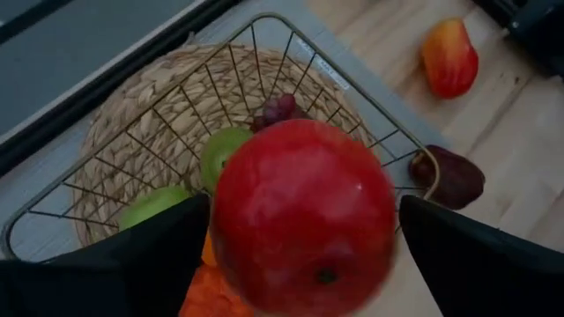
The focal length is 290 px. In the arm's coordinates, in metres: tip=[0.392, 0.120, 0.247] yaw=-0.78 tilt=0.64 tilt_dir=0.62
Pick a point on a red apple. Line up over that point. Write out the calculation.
Red apple: pixel (303, 216)
Spot straight below the gripper: (310, 210)
Gap right in the picture ≈ -0.007 m
Gap up in the picture ≈ -0.004 m
Picture right, in the arm's axes = (cos(yaw), sin(yaw)) = (cos(-0.78), sin(-0.78)) = (0.711, -0.703)
Picture up, in the arm's axes = (-sin(yaw), cos(yaw)) = (0.703, 0.711)
Move = gap right × picture right + gap up × picture up = -0.007 × (0.711, -0.703) + (-0.004) × (0.703, 0.711) = (-0.008, 0.002) m
Goal = tip + move = (0.392, 0.120) + (-0.008, 0.002) = (0.384, 0.122) m
Length of the move = √((-0.008)² + 0.002²) = 0.008 m
Lined up before moving (within 0.02 m)? 0.008 < 0.02, so yes
